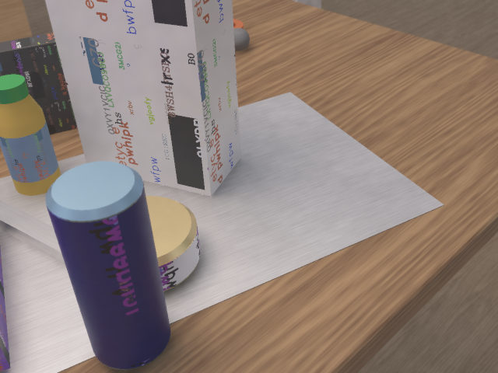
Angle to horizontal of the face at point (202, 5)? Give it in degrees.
90°
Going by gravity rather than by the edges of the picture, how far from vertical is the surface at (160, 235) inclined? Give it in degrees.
90°
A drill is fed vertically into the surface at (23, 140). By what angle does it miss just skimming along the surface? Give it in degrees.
0°
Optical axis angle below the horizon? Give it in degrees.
37°
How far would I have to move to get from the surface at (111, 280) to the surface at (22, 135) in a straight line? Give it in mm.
232 mm
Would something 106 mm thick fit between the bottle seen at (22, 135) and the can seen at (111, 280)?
Yes
